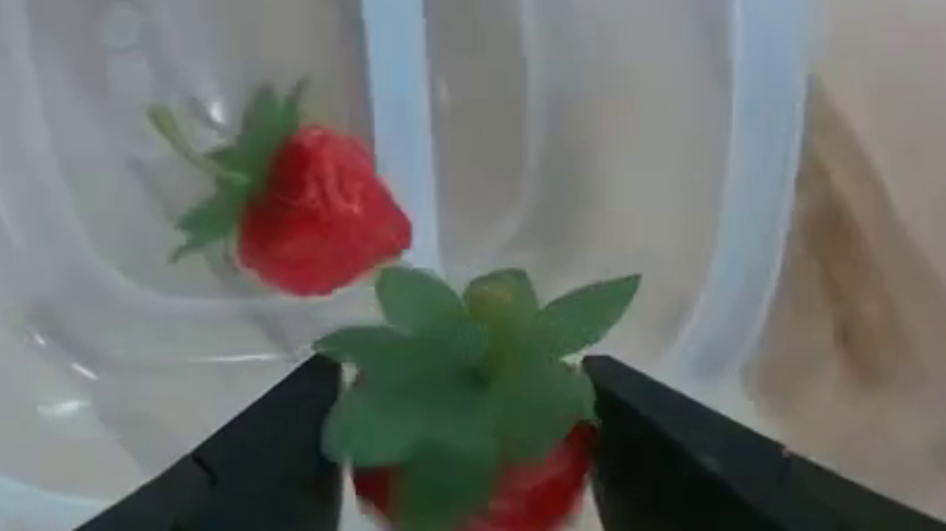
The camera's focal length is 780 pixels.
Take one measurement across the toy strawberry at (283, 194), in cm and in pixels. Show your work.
True size ≈ 4.5 cm
Edge pixels: (265, 88), (301, 296)
Size in pixels = √((301 - 265)² + (296 - 88)²) = 211 px
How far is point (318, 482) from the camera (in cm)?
8.2
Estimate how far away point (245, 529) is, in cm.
6.0
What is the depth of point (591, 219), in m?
0.18
